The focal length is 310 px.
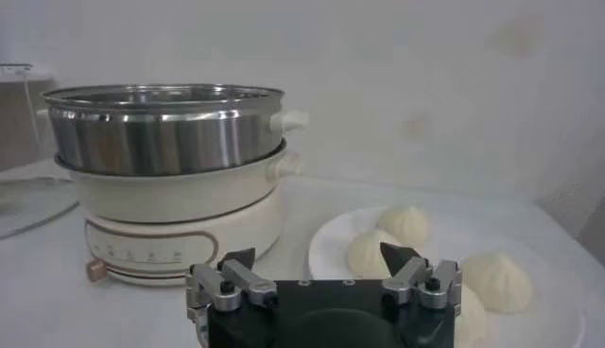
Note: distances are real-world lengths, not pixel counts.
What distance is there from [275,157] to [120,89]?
0.957 feet

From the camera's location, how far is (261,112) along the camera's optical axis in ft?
1.236

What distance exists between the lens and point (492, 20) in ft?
1.884

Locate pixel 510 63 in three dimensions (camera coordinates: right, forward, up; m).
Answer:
(0.393, 0.588, 0.221)

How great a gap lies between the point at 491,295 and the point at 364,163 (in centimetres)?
41.6

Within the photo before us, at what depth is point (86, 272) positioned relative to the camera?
0.406m

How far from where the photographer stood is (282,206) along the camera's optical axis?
0.492 m

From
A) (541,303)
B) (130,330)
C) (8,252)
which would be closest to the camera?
(130,330)

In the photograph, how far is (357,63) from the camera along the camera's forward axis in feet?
2.183

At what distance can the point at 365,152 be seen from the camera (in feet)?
2.368

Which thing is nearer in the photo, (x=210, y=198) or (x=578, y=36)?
(x=210, y=198)

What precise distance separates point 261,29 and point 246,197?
0.484 m

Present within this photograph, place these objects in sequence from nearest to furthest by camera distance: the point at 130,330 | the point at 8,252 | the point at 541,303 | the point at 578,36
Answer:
the point at 130,330 → the point at 541,303 → the point at 8,252 → the point at 578,36

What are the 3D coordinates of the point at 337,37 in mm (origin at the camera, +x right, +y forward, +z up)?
(68, 662, 303)

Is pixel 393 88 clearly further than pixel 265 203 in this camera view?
Yes

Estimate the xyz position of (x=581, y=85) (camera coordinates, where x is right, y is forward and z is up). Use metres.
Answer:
(0.513, 0.571, 0.174)

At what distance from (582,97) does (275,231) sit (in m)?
0.619

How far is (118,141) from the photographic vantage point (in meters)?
0.307

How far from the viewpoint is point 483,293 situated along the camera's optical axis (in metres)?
0.364

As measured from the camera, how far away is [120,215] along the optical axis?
348mm

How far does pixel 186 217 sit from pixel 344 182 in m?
0.454

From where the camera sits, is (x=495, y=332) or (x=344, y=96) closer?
(x=495, y=332)

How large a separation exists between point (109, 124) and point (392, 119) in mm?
545
